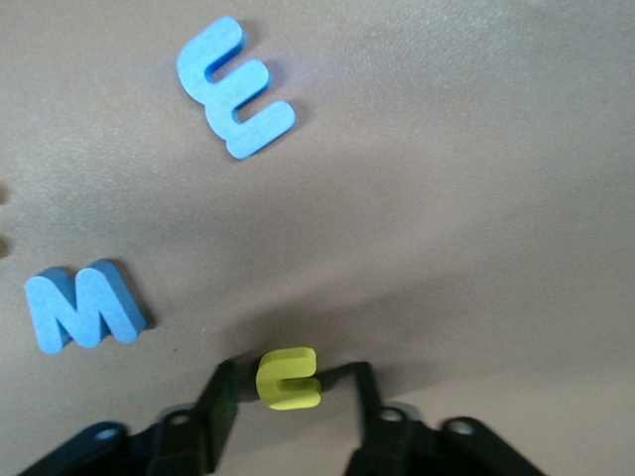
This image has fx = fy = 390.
Input: From where this photo was taken, how far away is the surface at 70,450? Answer in centimeters.
Output: It's 9.9 centimetres away.
Input: From where this photo was taken, how far away is the small yellow letter at 289,377? Answer in centimeters.
Output: It's 14.4 centimetres away.
Input: From where this photo was taken, how far away is the surface at 334,214? Answer in centimeters.
Output: It's 13.4 centimetres away.
Input: From where this photo was taken, how far away is the surface at 460,203? Answer in centimeters.
Output: It's 13.2 centimetres away.
Input: From where this photo was taken, how far away is the surface at 394,230? Answer in centimeters.
Output: It's 13.6 centimetres away.
Input: From where this photo was taken, how far away is the surface at 417,424? Answer in centimeters.
Output: It's 11.8 centimetres away.
Input: Compute the depth of the surface at 117,460 in camera coordinates. Answer in centimeters.
Output: Around 10.2 centimetres.
Input: From where this photo was taken, how far away is the surface at 273,159? Answer in centimeters.
Output: Estimated at 12.9 centimetres.
